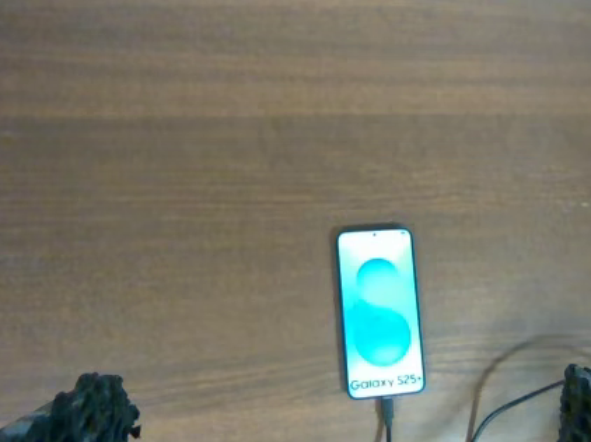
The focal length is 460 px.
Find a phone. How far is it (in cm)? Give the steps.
Position in the image: (377, 258)
Edge pixels: (374, 229), (386, 395)
Apparent size = √((386 − 374)² + (395 − 229)²) = 166 px
Real size ≈ 15.8 cm
Distance from the camera = focal length × real size / apparent size = 460 × 15.8 / 166 = 43.8 cm
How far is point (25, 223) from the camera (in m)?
0.40
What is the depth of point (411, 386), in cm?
43.1
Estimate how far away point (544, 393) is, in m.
0.46
